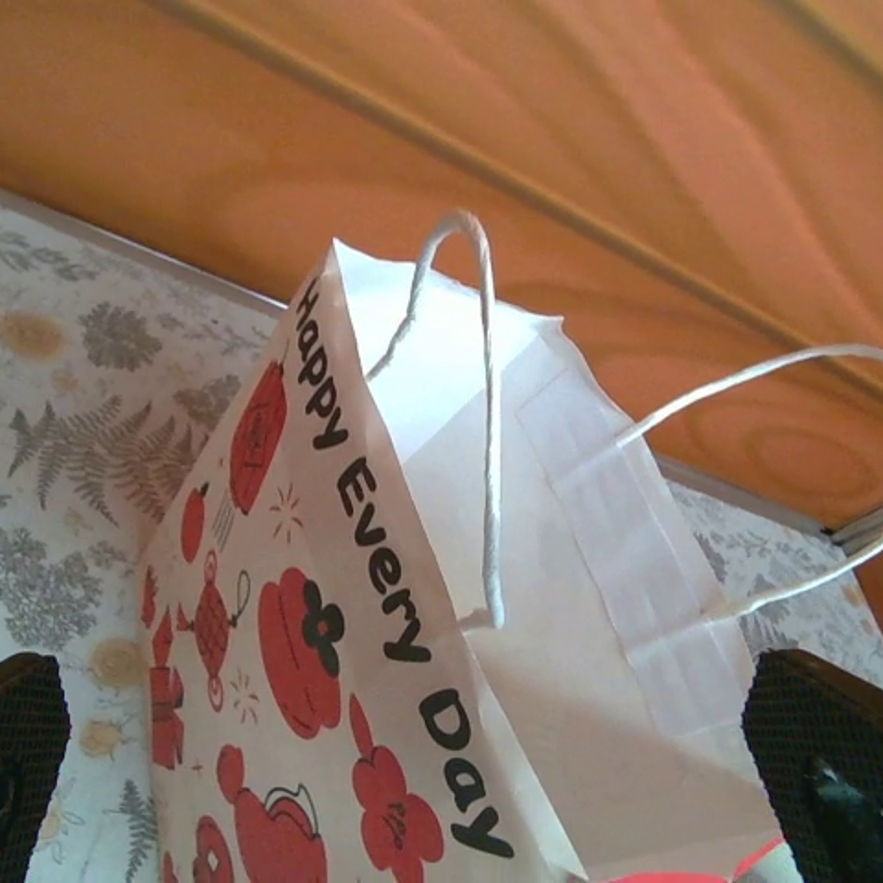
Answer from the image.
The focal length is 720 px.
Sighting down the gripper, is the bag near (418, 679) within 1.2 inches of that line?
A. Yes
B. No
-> B. No
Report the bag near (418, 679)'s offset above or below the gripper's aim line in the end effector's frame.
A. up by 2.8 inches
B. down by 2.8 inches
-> B. down by 2.8 inches
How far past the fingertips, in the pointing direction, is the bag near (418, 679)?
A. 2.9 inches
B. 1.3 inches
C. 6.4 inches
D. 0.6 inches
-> A. 2.9 inches
